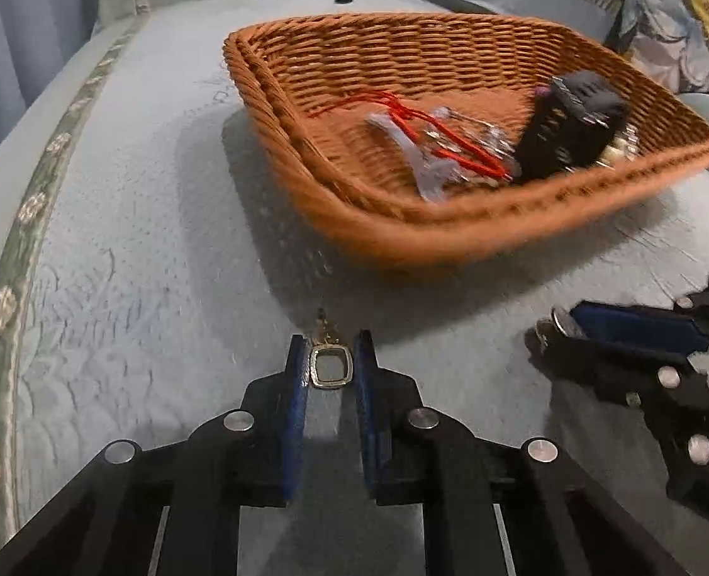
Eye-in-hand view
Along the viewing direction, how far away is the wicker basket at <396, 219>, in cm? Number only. 9.0
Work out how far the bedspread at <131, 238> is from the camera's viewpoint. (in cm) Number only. 16.6
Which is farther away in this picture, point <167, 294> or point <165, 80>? point <165, 80>
